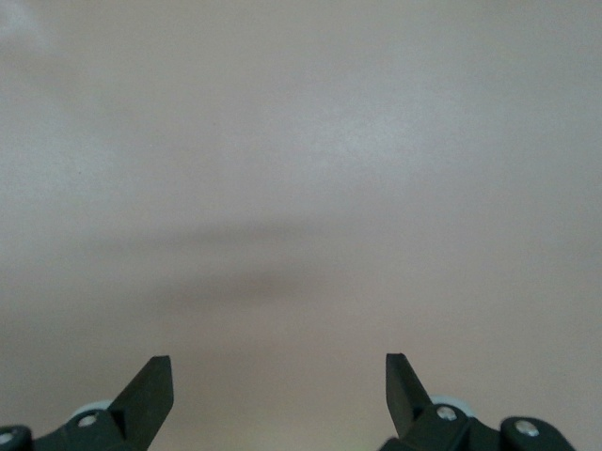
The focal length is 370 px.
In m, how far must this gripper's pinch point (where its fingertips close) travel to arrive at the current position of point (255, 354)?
0.536

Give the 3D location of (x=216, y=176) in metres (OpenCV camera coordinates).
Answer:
(-0.147, -0.087, 0.619)

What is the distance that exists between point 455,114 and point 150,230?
0.553 meters

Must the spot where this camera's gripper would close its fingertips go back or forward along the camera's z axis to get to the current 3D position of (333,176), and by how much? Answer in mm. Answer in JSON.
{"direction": "forward", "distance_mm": 452}

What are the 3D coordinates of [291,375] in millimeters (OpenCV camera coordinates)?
(-23, 274, 670)

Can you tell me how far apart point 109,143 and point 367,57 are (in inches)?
17.84

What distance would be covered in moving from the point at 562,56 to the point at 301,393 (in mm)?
723

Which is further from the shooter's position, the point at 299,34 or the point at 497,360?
the point at 497,360

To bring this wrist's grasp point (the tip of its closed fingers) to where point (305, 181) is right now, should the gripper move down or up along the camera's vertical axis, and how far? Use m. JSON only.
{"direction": "up", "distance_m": 0.136}

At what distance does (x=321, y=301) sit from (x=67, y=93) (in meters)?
0.558

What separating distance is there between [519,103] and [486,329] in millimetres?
390

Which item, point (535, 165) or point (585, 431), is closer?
point (535, 165)

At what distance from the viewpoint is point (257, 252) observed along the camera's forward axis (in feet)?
2.093

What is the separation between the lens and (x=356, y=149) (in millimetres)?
608

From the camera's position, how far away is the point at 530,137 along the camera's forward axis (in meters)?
0.596

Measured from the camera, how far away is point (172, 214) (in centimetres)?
63.0

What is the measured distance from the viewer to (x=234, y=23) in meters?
0.583

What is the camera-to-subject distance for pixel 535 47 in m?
0.575

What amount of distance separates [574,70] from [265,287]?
0.620m

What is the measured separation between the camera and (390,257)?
24.98 inches

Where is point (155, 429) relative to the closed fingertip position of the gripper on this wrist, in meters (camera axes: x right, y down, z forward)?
(-0.044, 0.015, -0.031)

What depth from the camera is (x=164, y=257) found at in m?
0.642

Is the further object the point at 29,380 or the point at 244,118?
the point at 29,380

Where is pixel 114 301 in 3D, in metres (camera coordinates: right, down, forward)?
(-0.343, 0.135, 0.655)

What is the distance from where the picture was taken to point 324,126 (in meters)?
0.604
